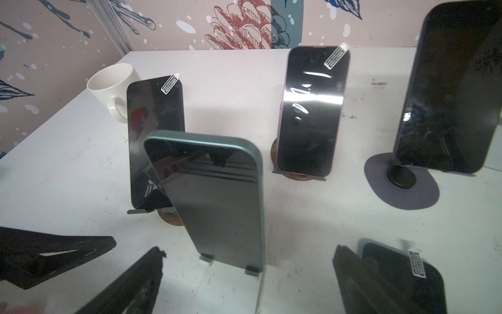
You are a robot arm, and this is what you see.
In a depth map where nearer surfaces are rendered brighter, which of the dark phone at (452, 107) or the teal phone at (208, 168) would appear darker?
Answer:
the dark phone
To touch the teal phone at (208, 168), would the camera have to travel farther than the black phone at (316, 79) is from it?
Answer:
no
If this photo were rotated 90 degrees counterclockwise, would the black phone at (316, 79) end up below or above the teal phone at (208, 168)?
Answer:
above
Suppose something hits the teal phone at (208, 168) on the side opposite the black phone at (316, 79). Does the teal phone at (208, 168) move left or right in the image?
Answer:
right
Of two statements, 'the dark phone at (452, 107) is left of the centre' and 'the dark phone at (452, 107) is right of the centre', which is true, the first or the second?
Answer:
the second
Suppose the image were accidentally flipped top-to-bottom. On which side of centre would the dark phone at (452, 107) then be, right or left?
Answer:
right
